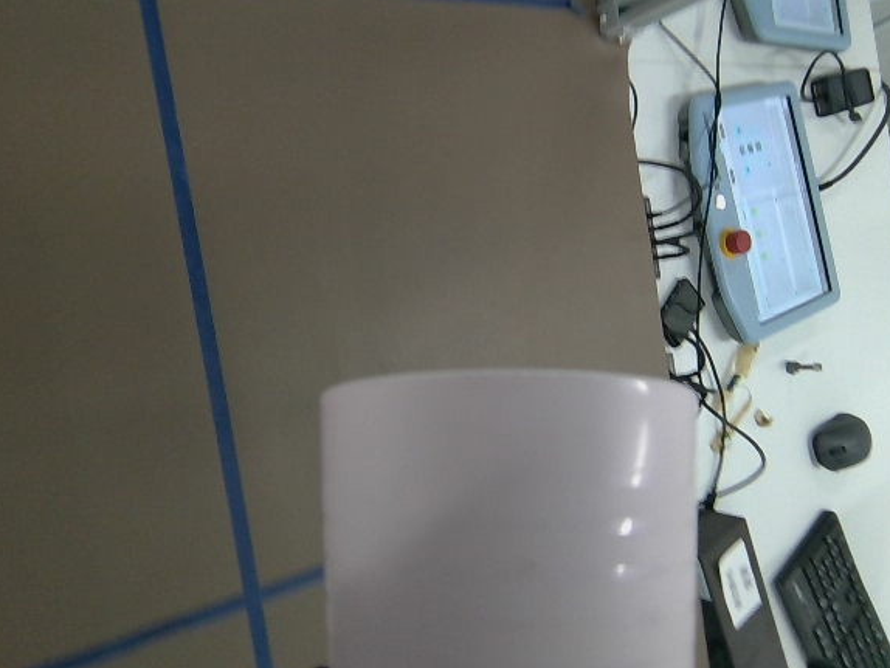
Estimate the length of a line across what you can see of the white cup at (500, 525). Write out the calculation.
True span ≈ 6.4 cm
Edge pixels: (326, 525), (695, 525)
Span in pixels = 695 − 326 = 369 px
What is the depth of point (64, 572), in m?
0.403
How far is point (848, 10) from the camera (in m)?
0.925
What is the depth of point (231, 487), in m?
0.452
